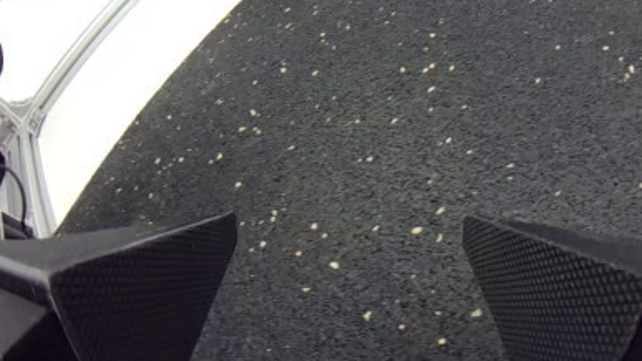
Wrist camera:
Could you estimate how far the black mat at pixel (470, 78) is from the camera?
roughly 10.4 inches
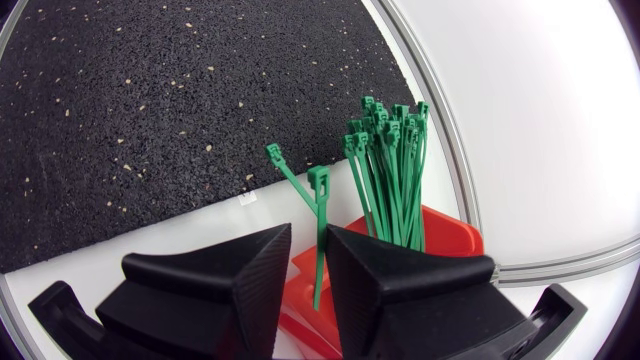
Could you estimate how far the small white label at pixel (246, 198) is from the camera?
roughly 6.9 inches
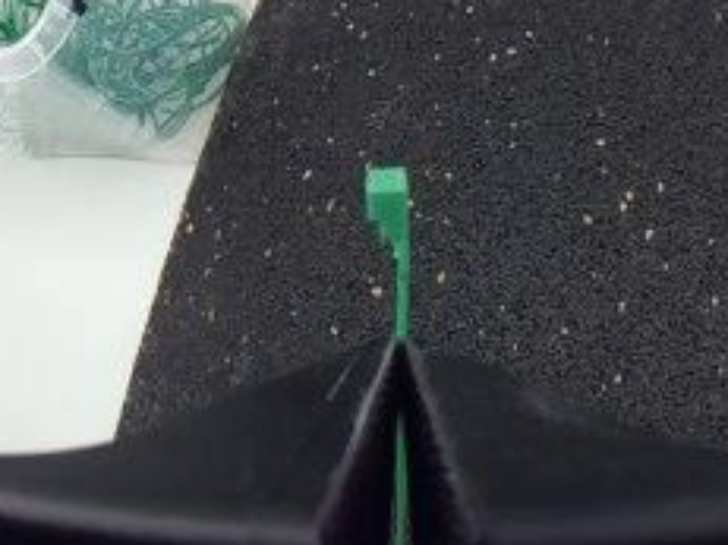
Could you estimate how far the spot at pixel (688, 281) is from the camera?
roughly 12.3 inches
